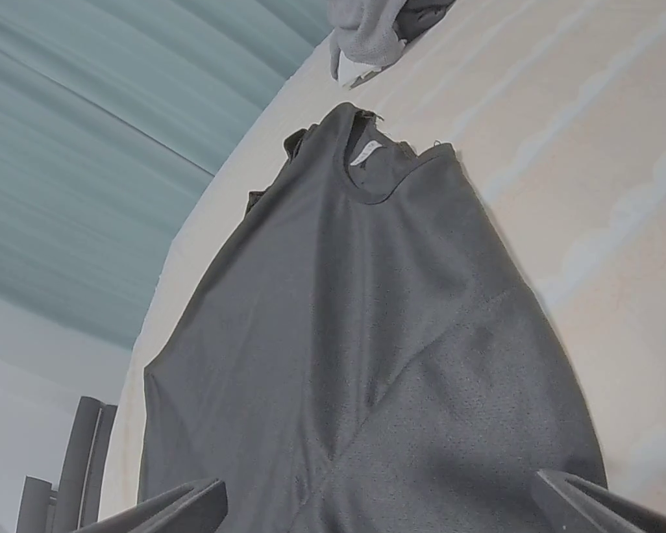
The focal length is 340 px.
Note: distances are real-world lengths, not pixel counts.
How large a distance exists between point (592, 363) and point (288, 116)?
77.7cm

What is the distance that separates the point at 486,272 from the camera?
0.143 metres

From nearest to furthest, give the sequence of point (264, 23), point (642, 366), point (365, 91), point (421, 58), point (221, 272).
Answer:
point (642, 366) < point (421, 58) < point (365, 91) < point (221, 272) < point (264, 23)

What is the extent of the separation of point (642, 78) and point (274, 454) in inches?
12.51

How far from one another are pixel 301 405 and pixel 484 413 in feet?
0.412

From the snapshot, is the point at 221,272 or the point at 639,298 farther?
the point at 221,272

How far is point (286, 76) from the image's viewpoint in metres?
1.480

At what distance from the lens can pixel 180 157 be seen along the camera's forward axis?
64.15 inches

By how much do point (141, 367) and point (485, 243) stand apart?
2.912 ft

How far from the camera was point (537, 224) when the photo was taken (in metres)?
0.141

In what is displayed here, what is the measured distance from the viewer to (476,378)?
12.0 centimetres

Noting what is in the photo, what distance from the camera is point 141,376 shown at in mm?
730

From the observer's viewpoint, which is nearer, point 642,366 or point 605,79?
point 642,366

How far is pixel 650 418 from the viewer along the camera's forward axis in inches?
2.81

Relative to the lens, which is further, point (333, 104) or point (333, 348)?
point (333, 104)

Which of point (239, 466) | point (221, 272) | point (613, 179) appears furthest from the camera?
point (221, 272)

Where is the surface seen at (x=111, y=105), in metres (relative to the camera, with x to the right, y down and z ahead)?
(-1.060, -0.789, 1.409)

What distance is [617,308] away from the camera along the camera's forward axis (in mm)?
96

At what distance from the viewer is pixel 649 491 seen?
0.060m

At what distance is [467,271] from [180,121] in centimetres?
174.3

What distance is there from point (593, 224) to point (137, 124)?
1.865 m

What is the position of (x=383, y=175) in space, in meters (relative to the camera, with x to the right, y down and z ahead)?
(0.040, -0.073, 0.266)

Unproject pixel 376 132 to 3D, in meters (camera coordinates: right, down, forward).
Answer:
(0.040, -0.131, 0.319)
